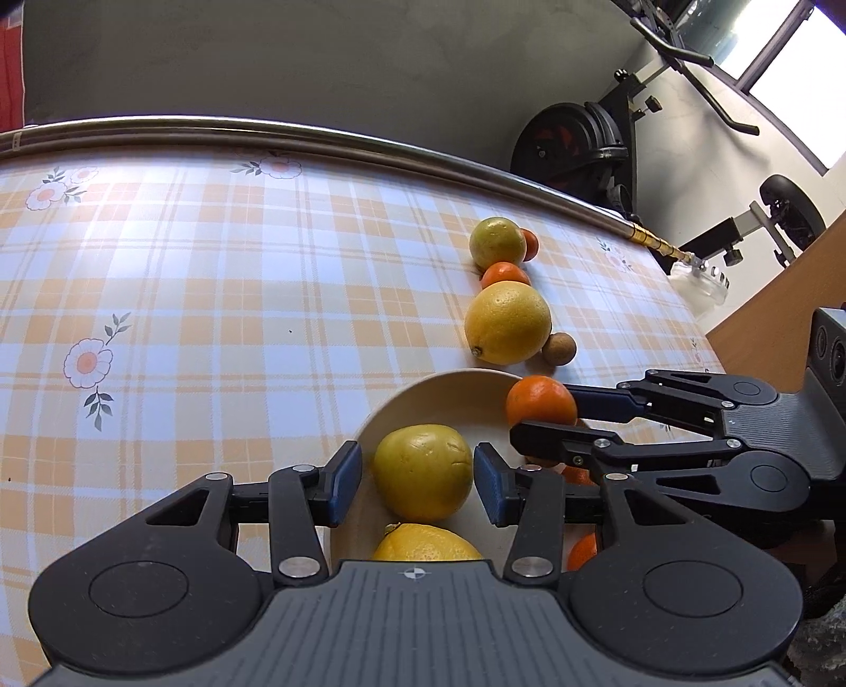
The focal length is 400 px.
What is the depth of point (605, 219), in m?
0.506
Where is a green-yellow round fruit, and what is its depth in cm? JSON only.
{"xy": [497, 239], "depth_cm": 30.0}
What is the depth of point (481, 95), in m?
1.216
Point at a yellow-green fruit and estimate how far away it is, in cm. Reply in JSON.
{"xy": [421, 468], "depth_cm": 15.7}
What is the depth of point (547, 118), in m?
1.183
